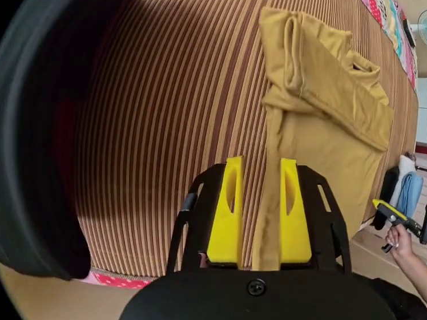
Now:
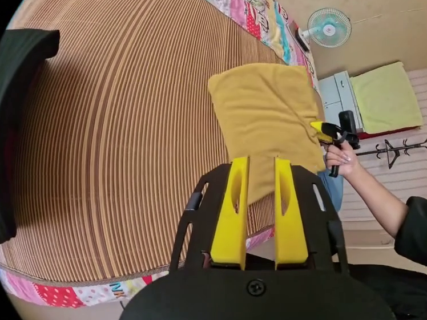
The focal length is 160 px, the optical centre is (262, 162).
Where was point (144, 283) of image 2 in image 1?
hidden
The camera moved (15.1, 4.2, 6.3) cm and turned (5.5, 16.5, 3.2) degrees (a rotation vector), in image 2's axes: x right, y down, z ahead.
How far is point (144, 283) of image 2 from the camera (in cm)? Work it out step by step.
In image 1: hidden, so can't triangulate
Depth ~ 23.8 cm
